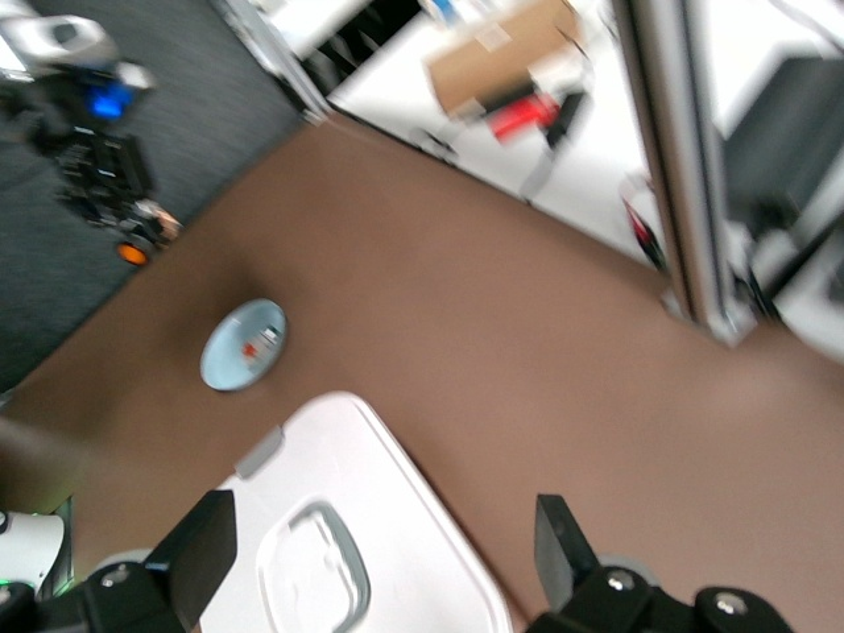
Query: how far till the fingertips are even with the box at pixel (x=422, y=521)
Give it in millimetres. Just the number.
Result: 229
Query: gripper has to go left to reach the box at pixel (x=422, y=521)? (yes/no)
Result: no
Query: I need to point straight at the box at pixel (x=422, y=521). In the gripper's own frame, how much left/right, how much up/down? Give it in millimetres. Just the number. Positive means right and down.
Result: 11, 129
